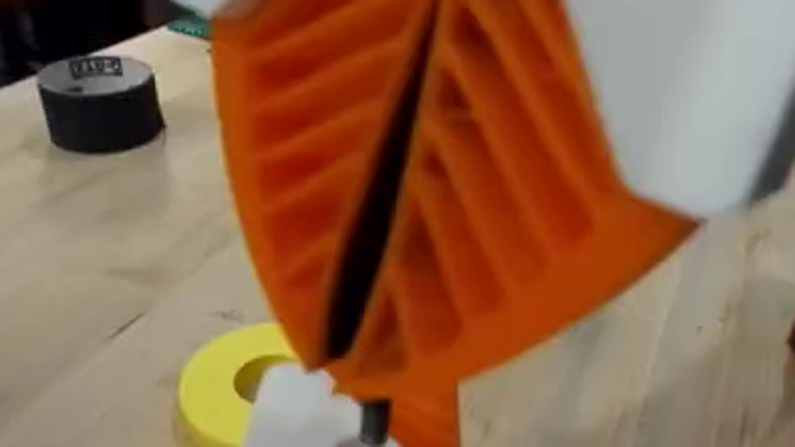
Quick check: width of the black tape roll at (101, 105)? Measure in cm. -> 8.3 cm
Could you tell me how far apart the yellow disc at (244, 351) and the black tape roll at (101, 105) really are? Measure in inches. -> 11.2 in
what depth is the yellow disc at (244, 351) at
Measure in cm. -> 38.4 cm
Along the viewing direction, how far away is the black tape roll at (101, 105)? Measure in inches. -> 21.7 in
